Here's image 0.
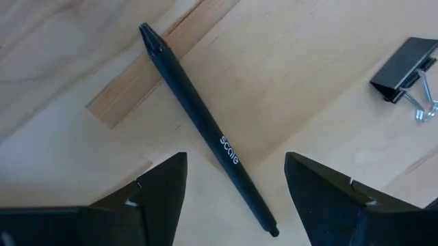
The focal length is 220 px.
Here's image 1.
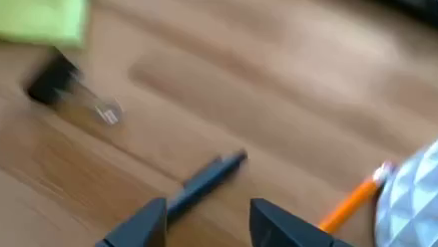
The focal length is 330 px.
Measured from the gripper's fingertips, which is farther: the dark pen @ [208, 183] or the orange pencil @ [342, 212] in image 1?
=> orange pencil
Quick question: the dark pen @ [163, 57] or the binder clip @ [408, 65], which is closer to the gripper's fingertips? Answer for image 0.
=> dark pen
